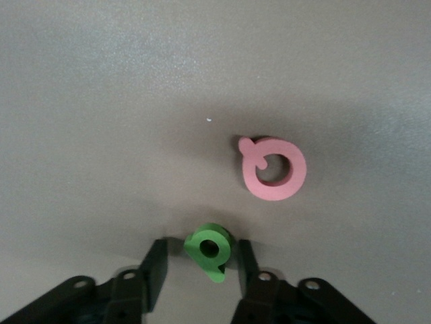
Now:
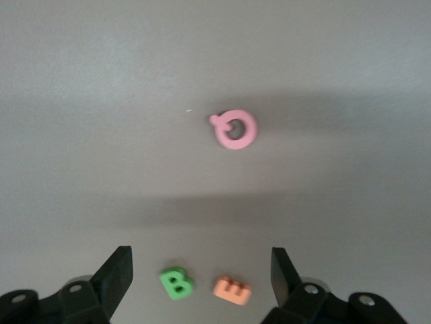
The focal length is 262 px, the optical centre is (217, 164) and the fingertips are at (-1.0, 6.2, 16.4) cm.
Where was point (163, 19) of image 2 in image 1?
out of view
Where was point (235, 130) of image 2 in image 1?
[270, 169]
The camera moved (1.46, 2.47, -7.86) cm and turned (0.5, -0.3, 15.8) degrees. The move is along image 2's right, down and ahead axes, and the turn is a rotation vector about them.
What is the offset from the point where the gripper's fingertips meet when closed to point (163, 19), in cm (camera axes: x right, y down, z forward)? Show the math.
In image 1: out of view, so can't triangulate
Depth by eye ≈ 20.2 cm
Right of the camera = (x − centre x) × depth / focal length = (163 − 217) × 20.2 / 262 = -4.2 cm
Down from the camera = (y − centre y) × depth / focal length = (19 − 164) × 20.2 / 262 = -11.2 cm
Offset = (right, down, depth) − fingertips = (-4.2, -11.2, 20.2) − (-1.0, 6.2, 16.4) = (-3.2, -17.4, 3.8) cm
Between the fingers? no
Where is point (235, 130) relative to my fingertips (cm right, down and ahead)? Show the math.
In image 1: (270, 169)
Lens distortion: small
With the camera's turn undone = (270, 169) rotated by (-0.5, 0.3, -15.8) degrees = (271, 156)
Parallax in x = 271 − 235 = 36 px
Pixels from centre = 271 − 217 = 54 px
Depth = (focal length × move right − pixels from centre × move ahead) / parallax = (262 × 1.46 − 54 × (-7.86)) / 36 = (382.52 − (-424.44)) / 36 = 806.96 / 36 = 22.4 cm
Right of the camera = (x − centre x) × depth / focal length = (235 − 217) × 22.4 / 262 = 1.5 cm
Down from the camera = (y − centre y) × depth / focal length = (130 − 164) × 22.4 / 262 = -2.9 cm
Offset = (right, down, depth) − fingertips = (1.5, -2.9, 22.4) − (-1.0, 6.2, 16.4) = (2.5, -9.1, 6.0) cm
Between the fingers? no
